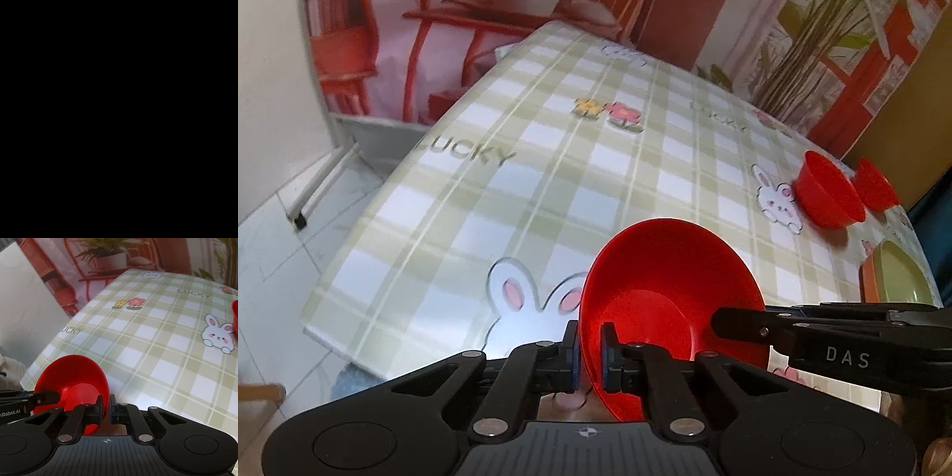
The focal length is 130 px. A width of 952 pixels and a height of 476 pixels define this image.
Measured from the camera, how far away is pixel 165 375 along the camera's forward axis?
7.75 inches

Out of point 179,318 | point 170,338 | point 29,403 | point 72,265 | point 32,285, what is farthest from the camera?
point 32,285

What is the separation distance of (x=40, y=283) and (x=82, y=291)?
1.258 feet

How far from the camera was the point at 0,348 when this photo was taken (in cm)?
84.8

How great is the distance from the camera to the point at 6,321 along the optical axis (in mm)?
782

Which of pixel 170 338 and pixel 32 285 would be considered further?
pixel 32 285

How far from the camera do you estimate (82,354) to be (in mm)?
267

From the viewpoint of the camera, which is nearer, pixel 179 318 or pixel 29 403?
pixel 29 403

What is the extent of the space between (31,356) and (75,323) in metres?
1.035

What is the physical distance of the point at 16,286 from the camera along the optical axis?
0.681 metres

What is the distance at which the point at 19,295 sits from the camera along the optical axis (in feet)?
2.433

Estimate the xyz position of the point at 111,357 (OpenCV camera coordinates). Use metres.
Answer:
(-0.013, 0.001, 0.242)

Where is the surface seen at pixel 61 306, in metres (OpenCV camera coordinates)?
(-0.411, -0.378, 0.889)

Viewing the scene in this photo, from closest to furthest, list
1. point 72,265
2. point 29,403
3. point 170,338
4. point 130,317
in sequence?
1. point 29,403
2. point 170,338
3. point 130,317
4. point 72,265

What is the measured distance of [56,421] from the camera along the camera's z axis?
0.068 metres

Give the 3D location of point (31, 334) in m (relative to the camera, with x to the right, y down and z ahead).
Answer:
(-0.739, -0.206, 0.987)

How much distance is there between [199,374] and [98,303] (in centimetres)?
31.6

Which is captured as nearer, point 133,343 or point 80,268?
point 133,343

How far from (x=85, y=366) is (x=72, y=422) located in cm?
10.1

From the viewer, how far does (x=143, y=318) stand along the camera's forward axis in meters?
0.281

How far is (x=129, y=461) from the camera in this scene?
0.133 feet

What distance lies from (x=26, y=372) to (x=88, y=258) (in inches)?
22.31

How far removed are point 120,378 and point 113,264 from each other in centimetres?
55.4
